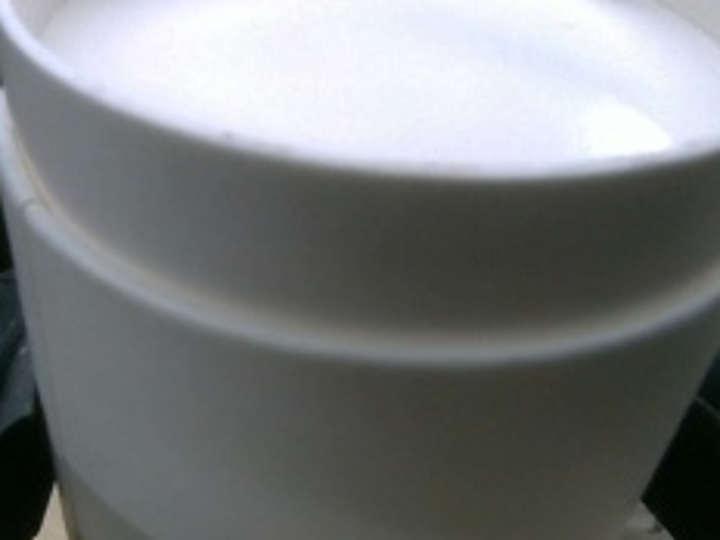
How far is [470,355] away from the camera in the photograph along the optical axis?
0.045 metres

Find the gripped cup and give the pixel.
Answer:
(383,262)

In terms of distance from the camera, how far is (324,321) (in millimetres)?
43

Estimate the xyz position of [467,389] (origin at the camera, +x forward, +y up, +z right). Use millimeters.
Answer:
(46, -8, 7)

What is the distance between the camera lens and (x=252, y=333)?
0.142 ft

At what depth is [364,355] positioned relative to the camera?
4.4 centimetres

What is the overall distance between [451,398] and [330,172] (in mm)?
18

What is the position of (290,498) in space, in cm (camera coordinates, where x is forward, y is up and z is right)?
(5.2, -1.8, -0.5)

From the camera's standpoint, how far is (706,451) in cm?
7.9

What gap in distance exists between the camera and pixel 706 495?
7.9 cm

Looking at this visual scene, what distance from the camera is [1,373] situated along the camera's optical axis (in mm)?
69

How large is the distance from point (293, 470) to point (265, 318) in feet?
0.045

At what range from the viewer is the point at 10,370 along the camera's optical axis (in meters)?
0.071
